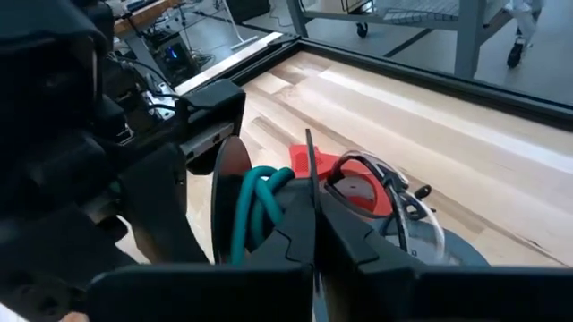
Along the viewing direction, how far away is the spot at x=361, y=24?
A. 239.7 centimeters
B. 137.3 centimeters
A

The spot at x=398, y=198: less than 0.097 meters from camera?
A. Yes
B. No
B

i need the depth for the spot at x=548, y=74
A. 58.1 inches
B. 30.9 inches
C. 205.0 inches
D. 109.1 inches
A

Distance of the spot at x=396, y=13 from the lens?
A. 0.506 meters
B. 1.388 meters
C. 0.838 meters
B

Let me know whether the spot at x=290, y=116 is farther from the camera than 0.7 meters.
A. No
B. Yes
A

